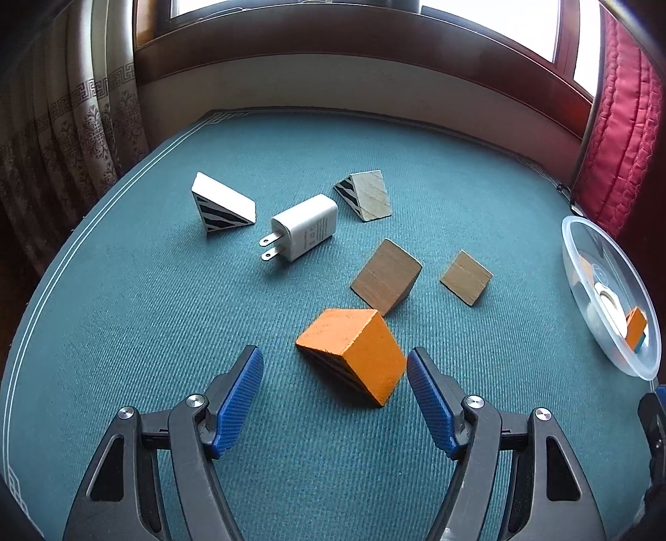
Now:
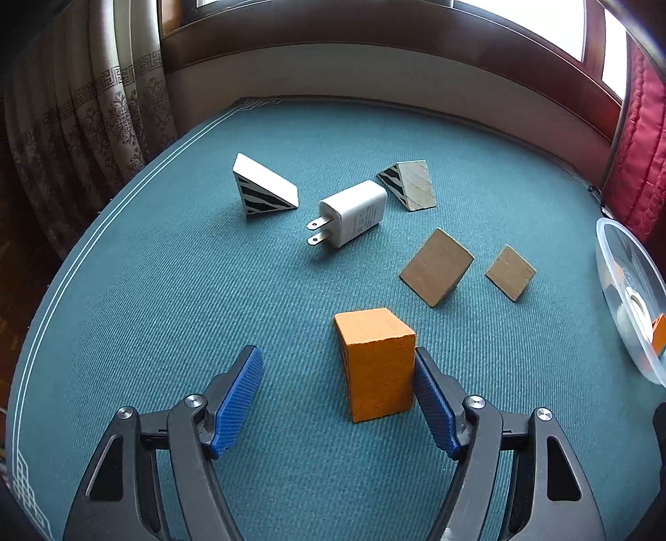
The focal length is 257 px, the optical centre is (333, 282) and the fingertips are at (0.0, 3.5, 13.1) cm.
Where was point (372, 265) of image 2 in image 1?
[324, 277]
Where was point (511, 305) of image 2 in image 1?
[468, 309]
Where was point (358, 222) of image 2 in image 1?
[309, 236]
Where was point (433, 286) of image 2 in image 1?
[383, 295]
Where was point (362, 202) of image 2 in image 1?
[312, 216]
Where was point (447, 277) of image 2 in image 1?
[397, 286]
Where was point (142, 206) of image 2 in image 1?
[113, 223]
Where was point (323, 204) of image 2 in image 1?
[274, 220]
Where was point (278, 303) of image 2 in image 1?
[234, 317]
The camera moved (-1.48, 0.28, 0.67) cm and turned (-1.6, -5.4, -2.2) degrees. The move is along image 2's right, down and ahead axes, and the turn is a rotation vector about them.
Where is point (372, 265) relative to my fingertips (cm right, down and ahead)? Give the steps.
Match in image 1: (324, 277)
Lens distortion: small
Without the rotation = (324, 277) rotated by (1.6, 5.4, 2.2) degrees = (349, 270)
Shift in x = 349 − 372 = -23 px
Pixels from centre = 349 − 333 = 16 px
Depth = (focal length × move right − pixels from centre × move ahead) / shift = (257 × (-1.48) − 16 × 0.67) / (-23) = (-380.36 − 10.72) / (-23) = -391.08 / (-23) = 17.0 cm
Right of the camera = (x − centre x) × depth / focal length = (372 − 333) × 17.0 / 257 = 2.6 cm
Down from the camera = (y − centre y) × depth / focal length = (265 − 282) × 17.0 / 257 = -1.1 cm
From the fingertips = (right, down, depth) − fingertips = (2.6, -1.1, 17.0) − (0.0, 3.5, 13.1) = (2.6, -4.6, 3.9) cm
Between the fingers? no
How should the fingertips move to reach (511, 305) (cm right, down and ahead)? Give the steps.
Match in image 1: (468, 309)
Lens distortion: too large to triangulate
Depth ≈ 14.3 cm
Right of the camera ≈ 12.1 cm
Down from the camera ≈ 1.6 cm
From the fingertips = (right, down, depth) − fingertips = (12.1, 1.6, 14.3) − (0.0, 3.5, 13.1) = (12.1, -1.9, 1.2) cm
Between the fingers? no
